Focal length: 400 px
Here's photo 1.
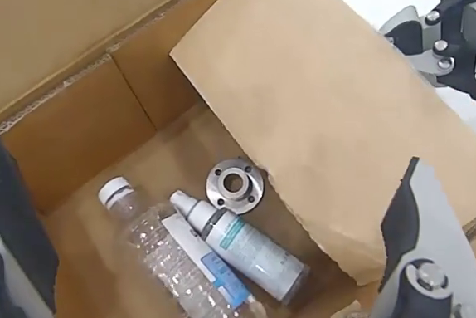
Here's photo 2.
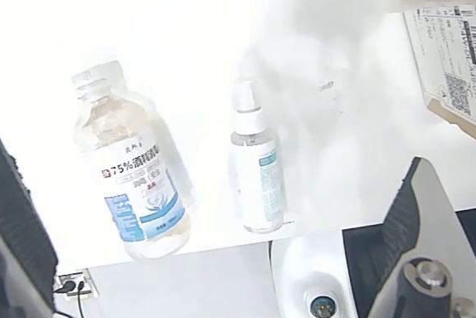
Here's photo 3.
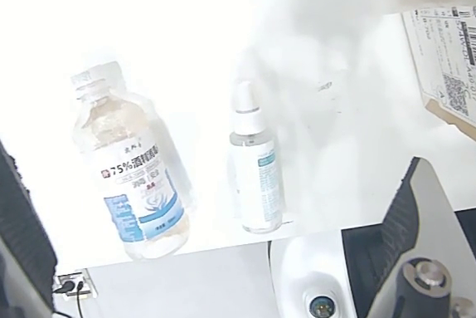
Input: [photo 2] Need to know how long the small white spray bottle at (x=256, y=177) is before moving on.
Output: 13.9 cm
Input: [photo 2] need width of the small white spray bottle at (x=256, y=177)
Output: 3.8 cm
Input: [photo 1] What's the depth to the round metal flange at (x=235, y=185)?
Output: 36.7 cm
